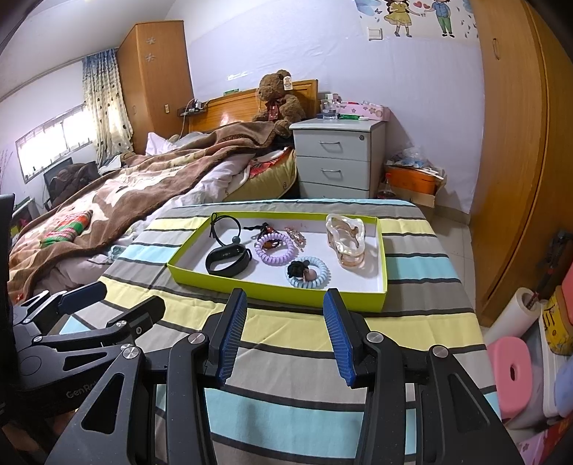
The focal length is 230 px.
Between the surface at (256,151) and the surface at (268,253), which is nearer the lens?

The surface at (268,253)

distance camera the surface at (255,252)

13.1 inches

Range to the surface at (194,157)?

45.3 inches

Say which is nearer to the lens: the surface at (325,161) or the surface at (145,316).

The surface at (145,316)

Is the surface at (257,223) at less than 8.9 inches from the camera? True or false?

False

